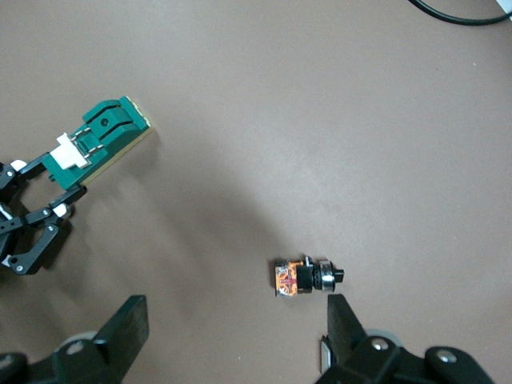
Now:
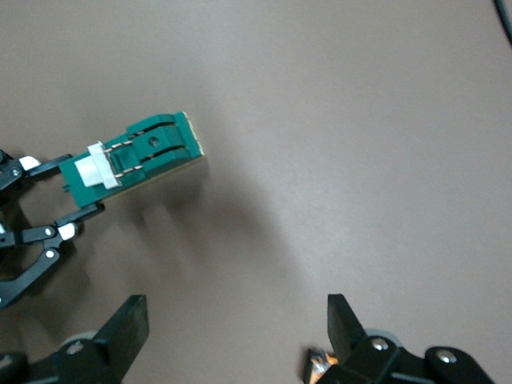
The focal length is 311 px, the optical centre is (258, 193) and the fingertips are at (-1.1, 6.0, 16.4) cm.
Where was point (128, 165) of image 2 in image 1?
[92, 146]
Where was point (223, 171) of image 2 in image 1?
[172, 137]
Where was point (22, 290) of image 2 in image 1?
[36, 258]
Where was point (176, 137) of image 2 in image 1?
[123, 115]
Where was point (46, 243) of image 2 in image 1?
[46, 221]
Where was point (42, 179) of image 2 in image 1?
[32, 177]
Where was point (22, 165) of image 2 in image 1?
[14, 167]
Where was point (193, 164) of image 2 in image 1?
[145, 136]
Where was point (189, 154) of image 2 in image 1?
[137, 126]
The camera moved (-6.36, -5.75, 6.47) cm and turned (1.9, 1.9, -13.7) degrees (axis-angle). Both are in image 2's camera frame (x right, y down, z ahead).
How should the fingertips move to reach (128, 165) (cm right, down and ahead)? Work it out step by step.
Match in image 1: (92, 146)
Lens distortion: small
Corrected for the turn = (92, 146) rotated by (-1.9, -1.9, 13.7) degrees = (95, 116)
Disparity in y = 116 - 165 = -49 px
Pixels from centre = 116 - 193 = -77 px
Depth = (focal length · move down - pixels from centre · move ahead) / disparity = (311 · (-5.75) - (-77) · 6.47) / (-49) = (-1788.25 - (-498.19)) / (-49) = -1290.06 / (-49) = 26.3 cm
Right of the camera = (x - centre x) · depth / focal length = (128 - 258) · 26.3 / 311 = -11.0 cm
Down from the camera = (y - centre y) · depth / focal length = (165 - 193) · 26.3 / 311 = -2.4 cm
Offset = (right, down, depth) - fingertips = (-11.0, -2.4, 26.3) - (-1.1, 6.0, 16.4) = (-9.9, -8.4, 9.9) cm
Between the fingers? no
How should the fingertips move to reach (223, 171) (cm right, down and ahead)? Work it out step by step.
Match in image 1: (172, 137)
Lens distortion: small
Corrected for the turn = (172, 137) rotated by (-1.9, -1.9, 13.7) degrees = (176, 127)
Disparity in x = 176 - 223 = -47 px
Pixels from centre = 176 - 258 = -82 px
Depth = (focal length · move right - pixels from centre · move ahead) / disparity = (311 · (-6.36) - (-82) · 6.47) / (-47) = (-1977.96 - (-530.54)) / (-47) = -1447.42 / (-47) = 30.8 cm
Right of the camera = (x - centre x) · depth / focal length = (223 - 258) · 30.8 / 311 = -3.5 cm
Down from the camera = (y - centre y) · depth / focal length = (171 - 193) · 30.8 / 311 = -2.2 cm
Offset = (right, down, depth) - fingertips = (-3.5, -2.2, 30.8) - (-1.1, 6.0, 16.4) = (-2.4, -8.2, 14.4) cm
Between the fingers? no
